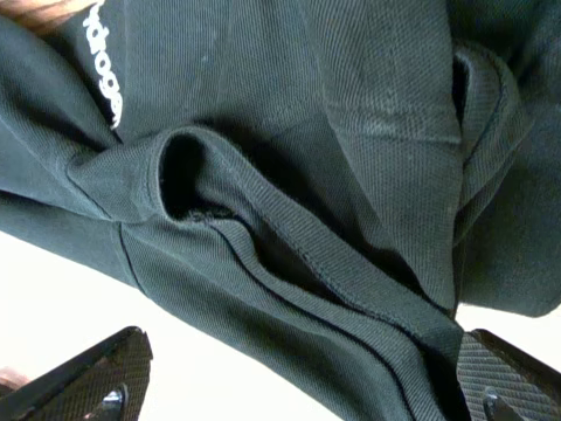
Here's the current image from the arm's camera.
| deeper object, pixel (521, 298) vs pixel (469, 372) | Pixel (521, 298) |
| camera-to-pixel (262, 129) distance | 13.9 centimetres |
| pixel (504, 190) camera distance | 12.2 centimetres |
| pixel (404, 156) observed depth | 9.0 centimetres |
| direct distance pixel (504, 190)–pixel (262, 129) | 8.6 centimetres |
| closer one (pixel (275, 388), pixel (198, 172)) | Pixel (198, 172) |
